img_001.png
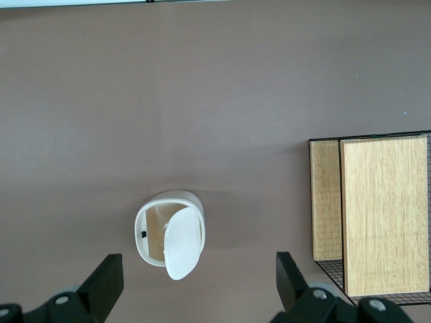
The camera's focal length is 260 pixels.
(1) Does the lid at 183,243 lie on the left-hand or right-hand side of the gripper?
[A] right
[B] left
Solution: B
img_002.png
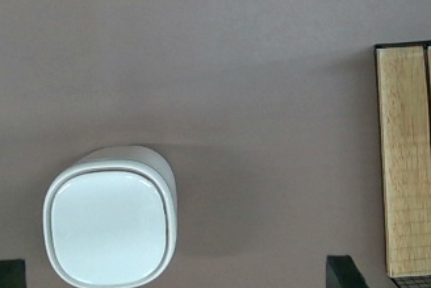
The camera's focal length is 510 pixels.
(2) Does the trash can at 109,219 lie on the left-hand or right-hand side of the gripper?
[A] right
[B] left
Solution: B
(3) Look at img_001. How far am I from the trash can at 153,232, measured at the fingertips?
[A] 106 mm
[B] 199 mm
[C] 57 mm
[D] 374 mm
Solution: D
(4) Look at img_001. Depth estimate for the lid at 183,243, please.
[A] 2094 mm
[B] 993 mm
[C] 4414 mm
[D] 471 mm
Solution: D
